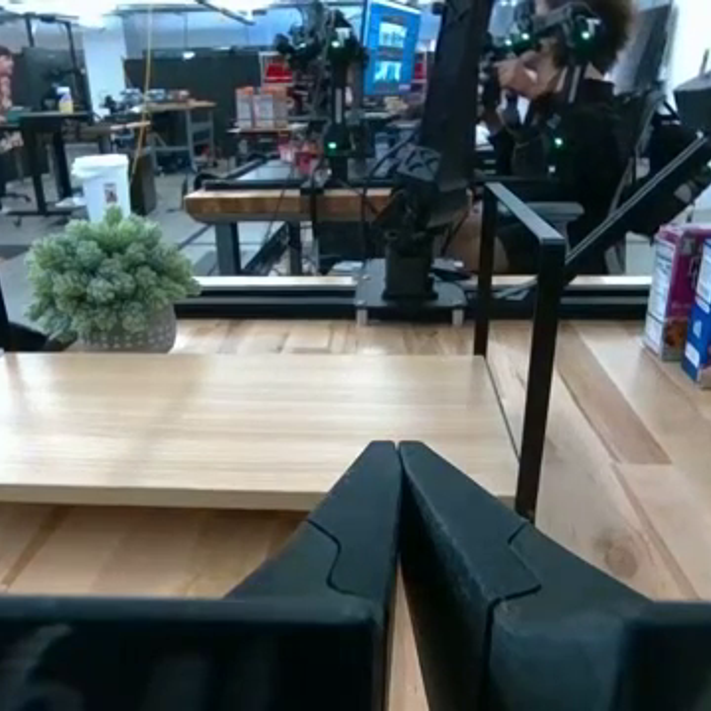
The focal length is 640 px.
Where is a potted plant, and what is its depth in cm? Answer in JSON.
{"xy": [109, 275], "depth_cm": 55.6}
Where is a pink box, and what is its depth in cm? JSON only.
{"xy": [680, 239], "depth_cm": 56.6}
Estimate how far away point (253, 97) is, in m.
1.996
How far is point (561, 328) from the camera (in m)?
0.692
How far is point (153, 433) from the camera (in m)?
0.409
